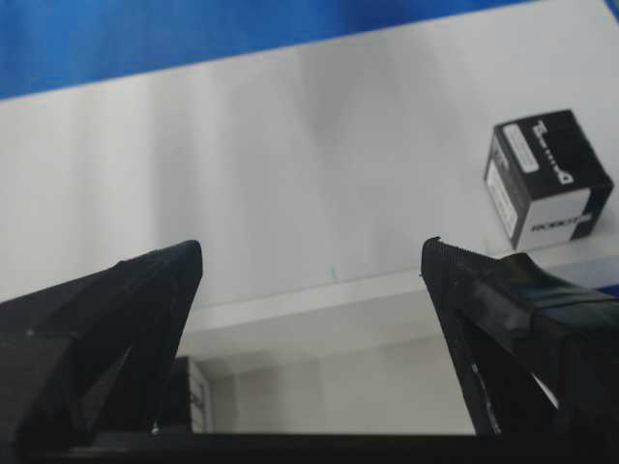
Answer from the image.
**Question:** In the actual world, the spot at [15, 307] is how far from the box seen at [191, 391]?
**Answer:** 28.9 cm.

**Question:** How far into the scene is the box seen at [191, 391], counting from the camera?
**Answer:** 37.5 cm.

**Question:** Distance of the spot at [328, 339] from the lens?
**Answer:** 41.7 cm.

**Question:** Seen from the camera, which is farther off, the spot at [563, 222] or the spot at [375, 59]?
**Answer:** The spot at [375, 59].

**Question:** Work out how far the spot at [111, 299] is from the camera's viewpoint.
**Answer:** 10.4 cm.

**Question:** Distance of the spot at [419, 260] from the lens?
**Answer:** 38.5 cm.

